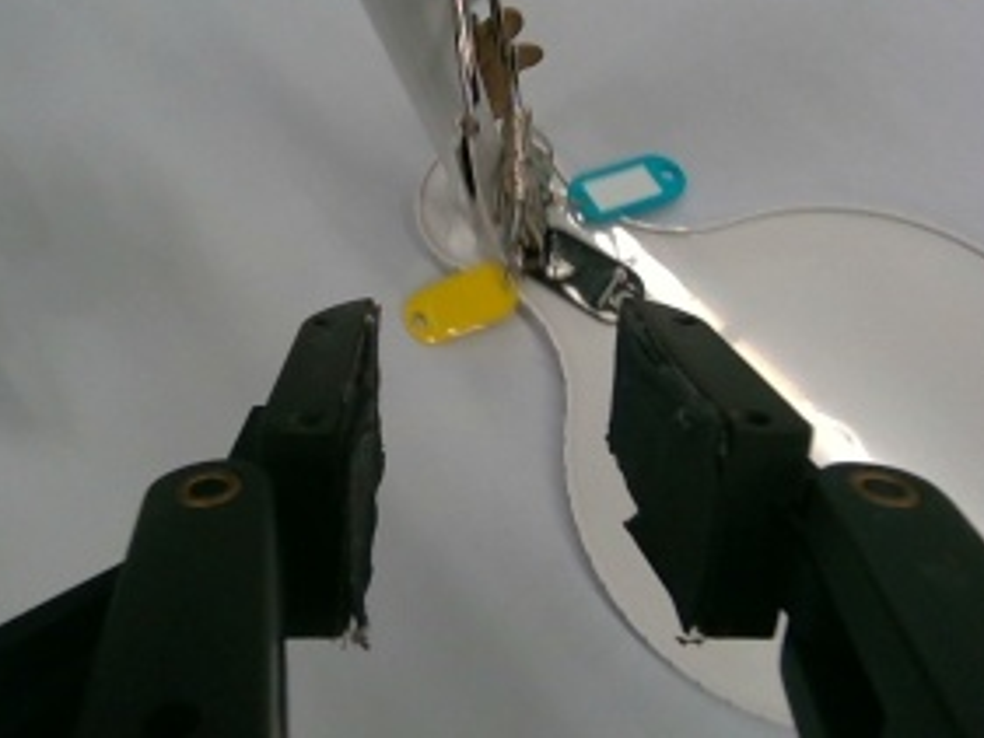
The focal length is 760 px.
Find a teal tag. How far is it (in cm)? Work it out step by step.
Location: (632, 183)
Endpoints: (573, 204), (684, 172)
Size in the image = sqrt((684 - 573)^2 + (204 - 172)^2) = 116 px
Physical size ≈ 4.3 cm
Depth = focal length * physical size / size in the image = 760 * 4.3 / 116 = 28.2 cm
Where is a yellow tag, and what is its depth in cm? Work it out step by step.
Location: (463, 302)
Endpoints: (408, 324), (512, 283)
Size in the image = sqrt((512 - 408)^2 + (324 - 283)^2) = 112 px
Physical size ≈ 4.4 cm
Depth = focal length * physical size / size in the image = 760 * 4.4 / 112 = 29.9 cm
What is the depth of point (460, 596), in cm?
27.5
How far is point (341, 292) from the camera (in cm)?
30.8
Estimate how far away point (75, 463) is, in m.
0.321
